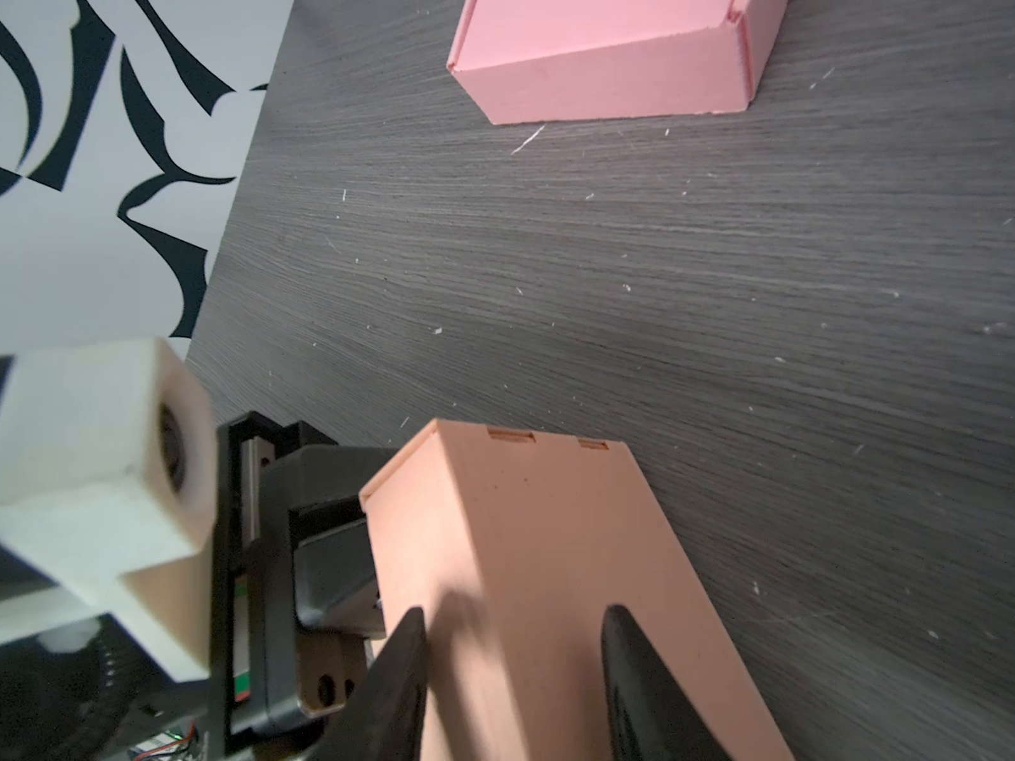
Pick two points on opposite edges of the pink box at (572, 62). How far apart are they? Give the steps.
Actual span ≈ 15.4 cm
Endpoints: (448, 62), (765, 62)
Span in the image = 765 - 448 = 317 px
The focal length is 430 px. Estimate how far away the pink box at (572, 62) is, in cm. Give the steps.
Depth = focal length · actual span / span in the image = 430 · 15.4 / 317 = 20.9 cm
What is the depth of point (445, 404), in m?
0.25
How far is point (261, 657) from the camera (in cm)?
11.3
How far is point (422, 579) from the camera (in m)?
0.10
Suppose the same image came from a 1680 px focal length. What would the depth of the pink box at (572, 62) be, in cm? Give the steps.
Depth = focal length · actual span / span in the image = 1680 · 15.4 / 317 = 81.6 cm
